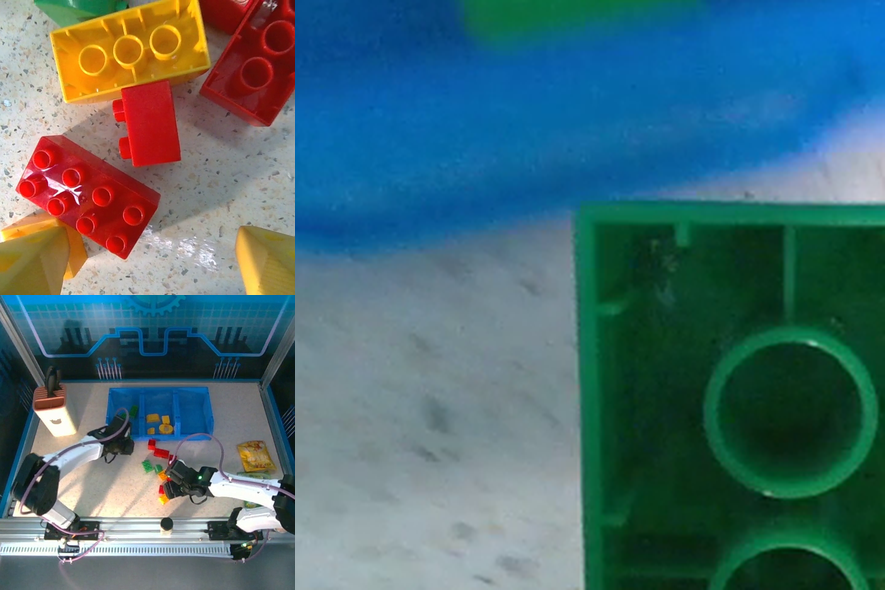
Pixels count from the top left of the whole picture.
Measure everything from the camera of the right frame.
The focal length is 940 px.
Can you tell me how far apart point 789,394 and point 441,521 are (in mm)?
97

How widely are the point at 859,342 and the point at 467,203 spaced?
0.06 metres

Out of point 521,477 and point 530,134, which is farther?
point 521,477

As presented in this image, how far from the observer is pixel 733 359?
0.241ft

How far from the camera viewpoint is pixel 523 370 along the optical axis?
6.50 inches

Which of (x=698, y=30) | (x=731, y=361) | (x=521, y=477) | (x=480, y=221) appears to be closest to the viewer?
(x=731, y=361)

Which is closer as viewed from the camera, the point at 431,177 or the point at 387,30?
the point at 431,177

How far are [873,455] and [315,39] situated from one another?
0.12 meters

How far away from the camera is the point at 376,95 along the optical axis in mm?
111

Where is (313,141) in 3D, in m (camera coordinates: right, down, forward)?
(-0.030, -0.017, 0.111)

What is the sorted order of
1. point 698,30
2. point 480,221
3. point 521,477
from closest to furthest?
1. point 698,30
2. point 480,221
3. point 521,477

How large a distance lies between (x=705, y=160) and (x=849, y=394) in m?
0.05

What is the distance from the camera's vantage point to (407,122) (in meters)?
0.11

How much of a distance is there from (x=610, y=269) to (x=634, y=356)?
0.01m

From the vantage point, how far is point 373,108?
0.363 feet

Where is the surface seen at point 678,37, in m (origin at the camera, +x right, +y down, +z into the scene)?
(0.010, -0.029, 0.108)

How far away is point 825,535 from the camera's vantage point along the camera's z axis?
0.07 meters

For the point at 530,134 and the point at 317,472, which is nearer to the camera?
the point at 530,134

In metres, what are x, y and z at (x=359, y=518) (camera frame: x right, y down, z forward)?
(-0.038, 0.037, 0.167)

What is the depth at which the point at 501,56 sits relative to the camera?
0.11 meters

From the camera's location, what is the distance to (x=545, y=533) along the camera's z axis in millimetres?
164

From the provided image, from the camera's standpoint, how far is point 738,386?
0.08 metres
